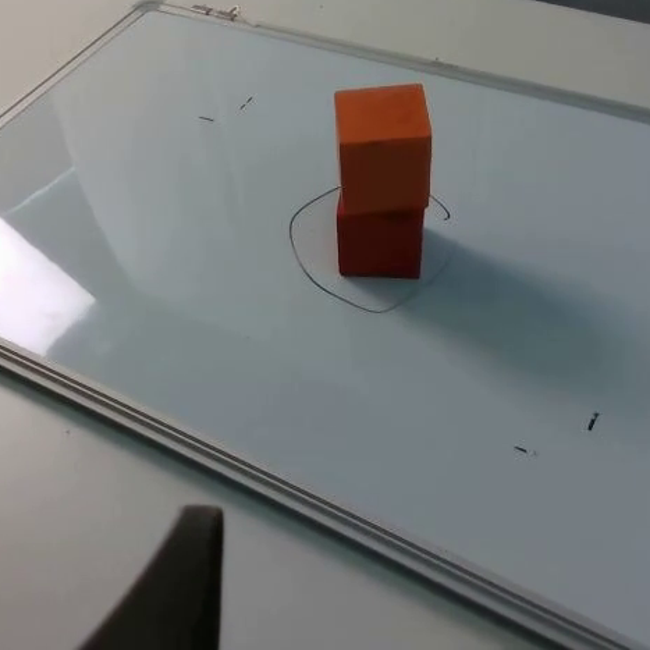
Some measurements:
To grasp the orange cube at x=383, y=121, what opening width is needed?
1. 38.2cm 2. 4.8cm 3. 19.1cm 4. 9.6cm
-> 2
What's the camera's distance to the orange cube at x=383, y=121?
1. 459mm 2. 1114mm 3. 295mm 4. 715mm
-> 1
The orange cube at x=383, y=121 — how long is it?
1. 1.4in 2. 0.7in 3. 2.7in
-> 3
